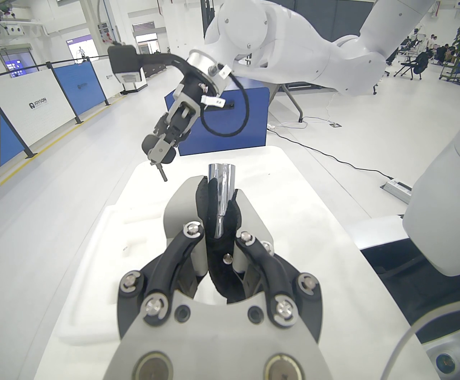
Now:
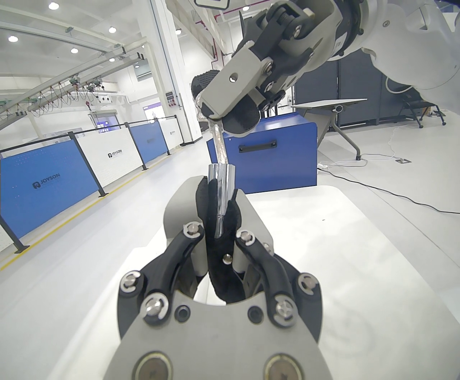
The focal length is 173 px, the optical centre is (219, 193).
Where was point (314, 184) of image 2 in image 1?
[263, 144]
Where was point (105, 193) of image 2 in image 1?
[33, 154]
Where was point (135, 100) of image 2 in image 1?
[55, 31]
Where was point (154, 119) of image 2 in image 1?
[84, 58]
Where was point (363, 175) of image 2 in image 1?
[303, 136]
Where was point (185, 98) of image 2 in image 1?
[124, 32]
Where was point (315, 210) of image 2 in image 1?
[263, 167]
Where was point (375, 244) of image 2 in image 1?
[302, 191]
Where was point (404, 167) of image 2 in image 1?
[336, 130]
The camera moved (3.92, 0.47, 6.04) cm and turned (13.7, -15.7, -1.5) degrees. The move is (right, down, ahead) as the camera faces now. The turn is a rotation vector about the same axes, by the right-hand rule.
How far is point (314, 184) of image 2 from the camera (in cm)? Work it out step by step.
Same point in image 1: (263, 144)
Lens distortion: small
Without the rotation = (263, 144) rotated by (-13.7, 15.7, 1.5) degrees = (317, 186)
Disparity in x = 317 − 314 = 3 px, too small to triangulate
Depth by eye ≈ 64.4 cm
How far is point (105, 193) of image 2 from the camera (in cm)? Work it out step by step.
Same point in image 1: (33, 154)
Lens distortion: too large to triangulate
Depth by eye ≈ 324.9 cm
